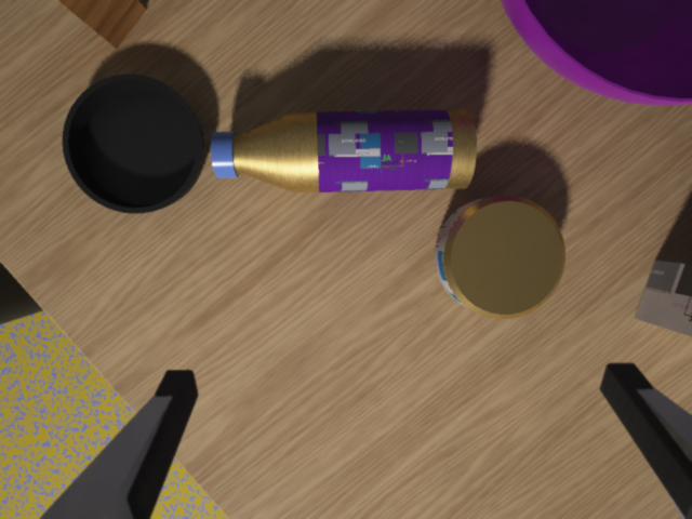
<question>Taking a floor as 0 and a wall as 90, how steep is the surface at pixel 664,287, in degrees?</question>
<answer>90</answer>
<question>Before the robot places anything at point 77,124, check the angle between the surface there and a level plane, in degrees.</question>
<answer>82</answer>
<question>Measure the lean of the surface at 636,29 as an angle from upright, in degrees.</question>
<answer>90</answer>
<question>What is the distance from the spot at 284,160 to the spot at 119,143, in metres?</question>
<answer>0.130</answer>
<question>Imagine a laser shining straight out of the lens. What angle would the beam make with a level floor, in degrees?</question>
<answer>85</answer>
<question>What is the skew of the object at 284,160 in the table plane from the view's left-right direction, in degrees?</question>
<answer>2</answer>
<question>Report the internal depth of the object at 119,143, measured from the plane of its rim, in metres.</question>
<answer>0.018</answer>
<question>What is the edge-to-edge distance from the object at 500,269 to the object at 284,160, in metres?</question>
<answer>0.012</answer>
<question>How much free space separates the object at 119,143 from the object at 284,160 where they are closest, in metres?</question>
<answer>0.010</answer>
